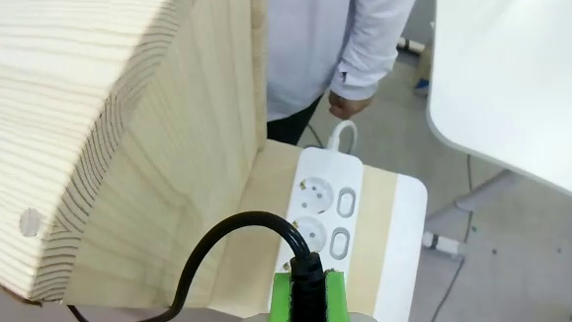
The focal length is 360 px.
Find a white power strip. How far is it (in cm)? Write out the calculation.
Location: (322, 210)
Edge pixels: (288, 208), (356, 218)
Span in the image = sqrt((356 - 288)^2 + (218 - 208)^2) = 69 px
Physical span ≈ 6.6 cm
Depth = focal length * physical span / span in the image = 360 * 6.6 / 69 = 34.4 cm
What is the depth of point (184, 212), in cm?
19.6
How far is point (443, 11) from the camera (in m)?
0.59
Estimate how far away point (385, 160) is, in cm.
146.9
